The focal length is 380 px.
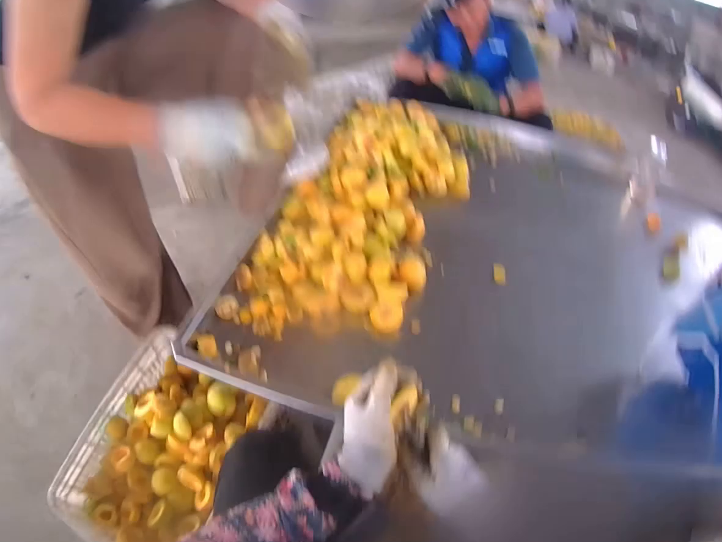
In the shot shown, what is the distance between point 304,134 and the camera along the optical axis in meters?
1.788

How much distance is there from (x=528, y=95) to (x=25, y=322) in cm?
221.3

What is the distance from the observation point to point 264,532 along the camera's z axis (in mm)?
305

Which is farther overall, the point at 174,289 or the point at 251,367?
the point at 174,289

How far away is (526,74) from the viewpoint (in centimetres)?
126.5

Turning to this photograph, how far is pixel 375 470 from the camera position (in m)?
0.356

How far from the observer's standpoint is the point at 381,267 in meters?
0.711

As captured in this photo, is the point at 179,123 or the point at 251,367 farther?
the point at 251,367

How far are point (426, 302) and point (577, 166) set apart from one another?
90.2 centimetres

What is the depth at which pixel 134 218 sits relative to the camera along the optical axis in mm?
662

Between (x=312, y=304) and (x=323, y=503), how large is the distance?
15.50 inches

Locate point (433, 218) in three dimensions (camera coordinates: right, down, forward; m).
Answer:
(0.172, -0.122, 0.870)

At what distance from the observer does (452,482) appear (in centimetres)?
36.1

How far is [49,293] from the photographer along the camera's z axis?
1.139m

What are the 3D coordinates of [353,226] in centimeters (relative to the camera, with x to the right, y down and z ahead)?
(-1.6, -9.4, 78.8)

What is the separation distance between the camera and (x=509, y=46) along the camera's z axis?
48.70 inches

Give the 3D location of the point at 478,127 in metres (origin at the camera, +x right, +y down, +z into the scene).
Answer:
(0.421, -0.499, 1.216)

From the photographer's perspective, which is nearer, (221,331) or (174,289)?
(221,331)

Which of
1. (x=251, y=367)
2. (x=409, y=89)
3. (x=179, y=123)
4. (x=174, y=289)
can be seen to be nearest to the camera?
(x=179, y=123)

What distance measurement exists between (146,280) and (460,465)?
2.675 feet

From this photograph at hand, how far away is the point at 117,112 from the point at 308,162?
482mm

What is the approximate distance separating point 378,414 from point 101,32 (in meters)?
0.773

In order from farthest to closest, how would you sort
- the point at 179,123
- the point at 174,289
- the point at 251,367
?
the point at 174,289 > the point at 251,367 > the point at 179,123
